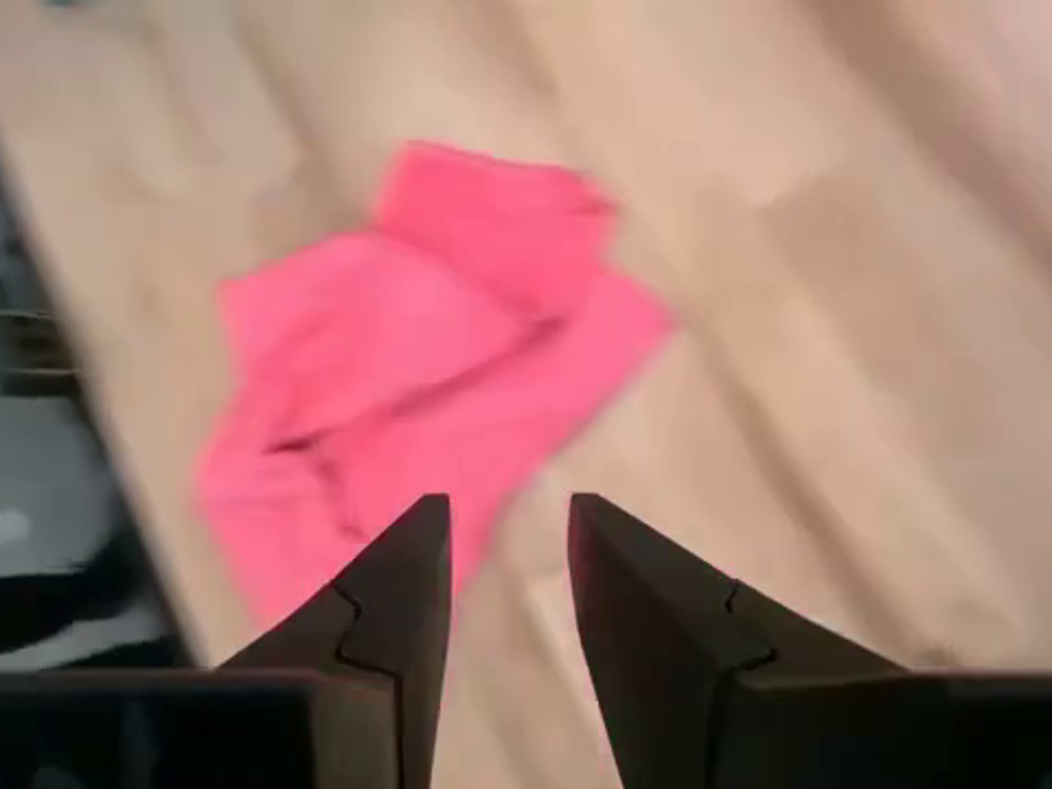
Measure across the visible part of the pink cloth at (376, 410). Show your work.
True size ≈ 26.5 cm
Edge pixels: (218, 535), (610, 229)
Size in pixels = sqrt((610 - 218)^2 + (535 - 229)^2) = 497 px
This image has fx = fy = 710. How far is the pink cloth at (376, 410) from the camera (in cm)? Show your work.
Depth = focal length * true size / size in pixels = 710 * 26.5 / 497 = 37.9 cm
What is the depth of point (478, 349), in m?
0.351
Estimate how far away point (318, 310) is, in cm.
37.8
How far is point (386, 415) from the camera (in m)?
0.368
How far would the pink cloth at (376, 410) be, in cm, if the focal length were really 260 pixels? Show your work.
Depth = focal length * true size / size in pixels = 260 * 26.5 / 497 = 13.9 cm
